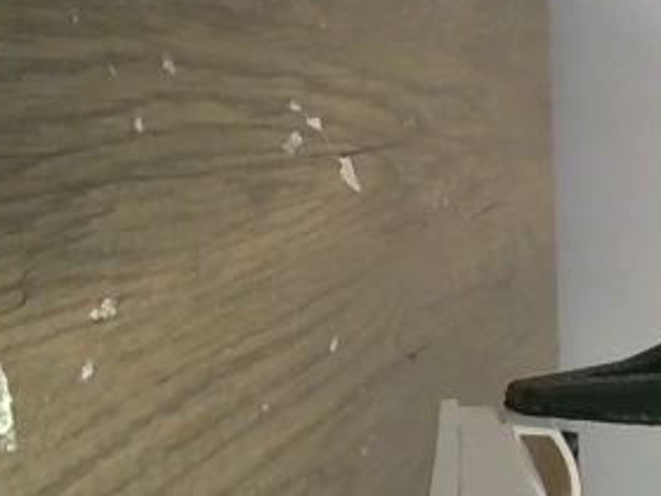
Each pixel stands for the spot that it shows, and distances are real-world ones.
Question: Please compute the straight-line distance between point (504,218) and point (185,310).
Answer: 14.5 in.

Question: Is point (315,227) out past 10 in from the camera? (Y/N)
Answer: Y.

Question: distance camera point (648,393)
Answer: 6.5 in.

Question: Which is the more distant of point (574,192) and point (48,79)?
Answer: Point (574,192).

